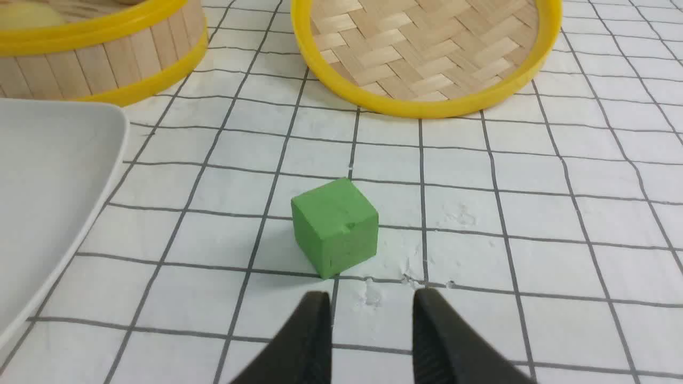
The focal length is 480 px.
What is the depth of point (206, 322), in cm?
23.9
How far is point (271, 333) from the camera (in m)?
0.236
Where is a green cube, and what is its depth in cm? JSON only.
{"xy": [335, 216], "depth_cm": 24.4}
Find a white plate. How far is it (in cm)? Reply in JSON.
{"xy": [62, 137], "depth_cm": 32.7}
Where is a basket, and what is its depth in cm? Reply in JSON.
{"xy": [110, 57], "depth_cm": 34.5}
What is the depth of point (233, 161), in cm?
32.7
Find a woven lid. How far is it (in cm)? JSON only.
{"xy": [418, 49], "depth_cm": 41.1}
